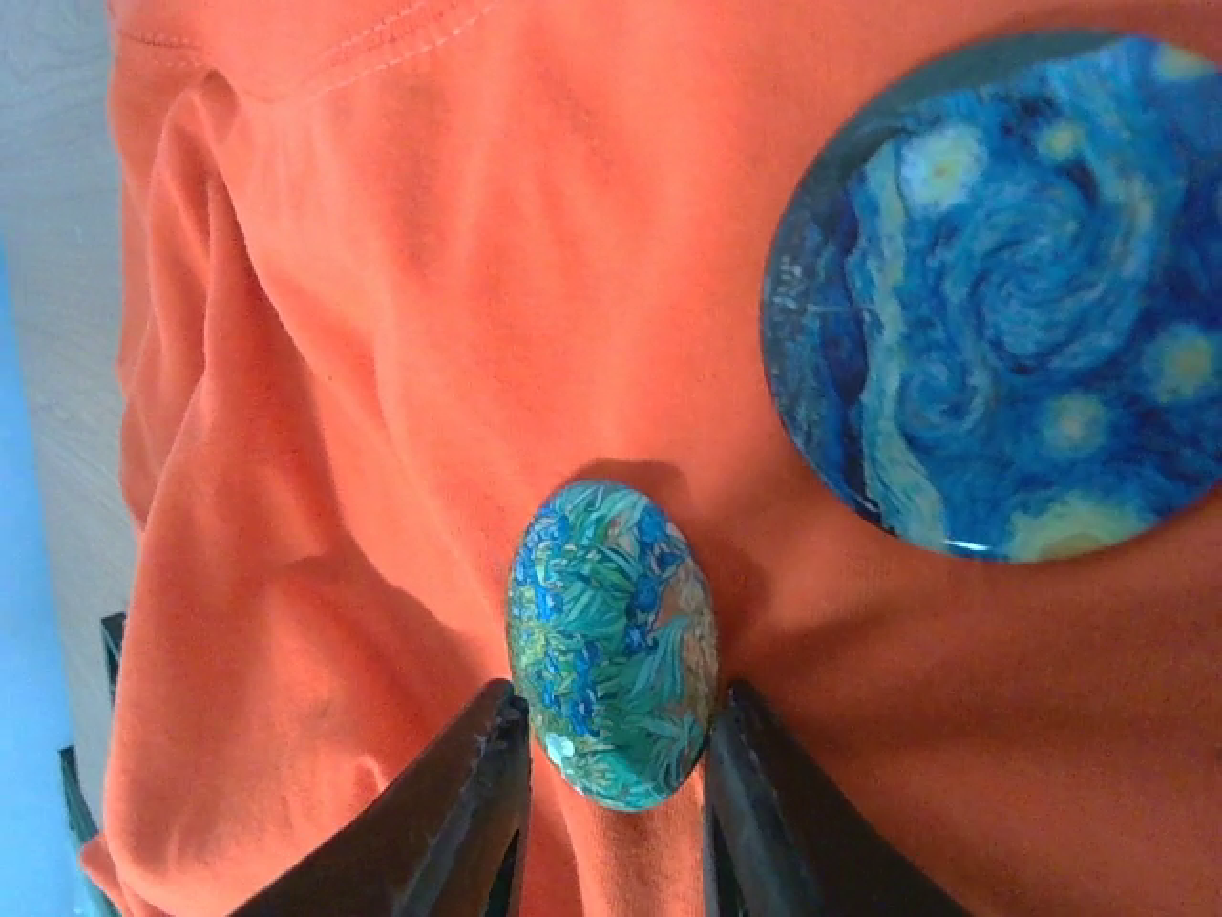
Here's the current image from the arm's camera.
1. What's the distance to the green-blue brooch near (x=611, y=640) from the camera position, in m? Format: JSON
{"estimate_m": 0.083}
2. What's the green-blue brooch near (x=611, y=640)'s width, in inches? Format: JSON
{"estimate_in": 1.0}
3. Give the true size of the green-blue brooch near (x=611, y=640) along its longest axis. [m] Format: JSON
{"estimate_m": 0.038}
